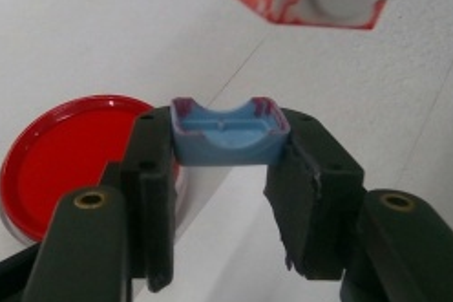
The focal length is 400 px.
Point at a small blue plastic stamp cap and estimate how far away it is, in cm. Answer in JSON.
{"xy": [229, 130], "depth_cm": 8.3}
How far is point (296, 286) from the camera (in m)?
0.143
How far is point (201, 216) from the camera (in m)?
0.163
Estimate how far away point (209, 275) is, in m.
0.148
